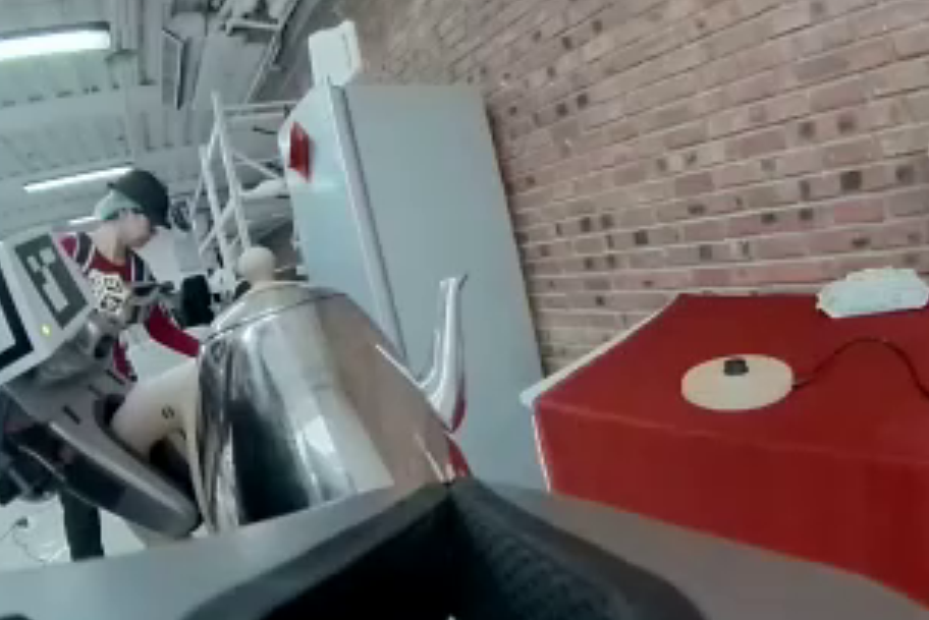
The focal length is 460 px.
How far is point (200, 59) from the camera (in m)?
2.940
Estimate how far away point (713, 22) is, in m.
0.893
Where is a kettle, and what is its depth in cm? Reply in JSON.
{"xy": [310, 413], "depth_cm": 20.7}
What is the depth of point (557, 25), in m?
1.252
